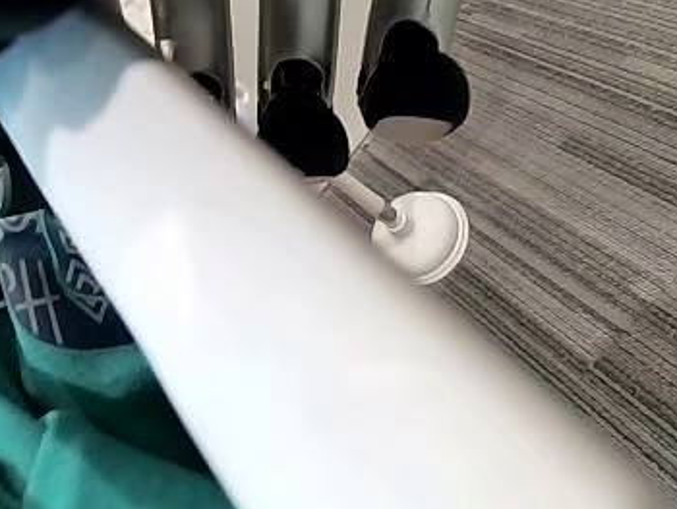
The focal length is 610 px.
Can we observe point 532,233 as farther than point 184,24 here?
Yes

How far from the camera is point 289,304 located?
0.063 m

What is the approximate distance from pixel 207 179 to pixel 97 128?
20 mm

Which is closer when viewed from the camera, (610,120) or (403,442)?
(403,442)

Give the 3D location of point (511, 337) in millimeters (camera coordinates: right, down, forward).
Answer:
(192, 94, 730)

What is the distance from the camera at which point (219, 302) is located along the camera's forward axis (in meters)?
0.065

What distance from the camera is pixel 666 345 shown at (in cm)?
64.7

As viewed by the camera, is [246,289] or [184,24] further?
[184,24]

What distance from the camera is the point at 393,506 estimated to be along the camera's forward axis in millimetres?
55

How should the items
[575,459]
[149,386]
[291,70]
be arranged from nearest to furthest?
[575,459]
[149,386]
[291,70]

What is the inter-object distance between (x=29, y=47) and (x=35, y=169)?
0.018 meters

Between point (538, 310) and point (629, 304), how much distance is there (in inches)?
3.43

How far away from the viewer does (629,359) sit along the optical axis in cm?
65.9

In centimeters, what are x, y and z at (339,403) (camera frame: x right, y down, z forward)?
(0.0, 1.4, 5.9)

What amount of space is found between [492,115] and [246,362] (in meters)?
0.837

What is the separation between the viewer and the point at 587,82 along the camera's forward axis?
0.795 metres

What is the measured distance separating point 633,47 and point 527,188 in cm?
20.2

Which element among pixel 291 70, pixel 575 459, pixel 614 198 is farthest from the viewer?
pixel 614 198

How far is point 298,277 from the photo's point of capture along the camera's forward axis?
6.4 cm

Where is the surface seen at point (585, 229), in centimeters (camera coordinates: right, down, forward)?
(27.0, -2.8, 73.2)

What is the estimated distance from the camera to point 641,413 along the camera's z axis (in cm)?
63.6

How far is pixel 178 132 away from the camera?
0.074 meters
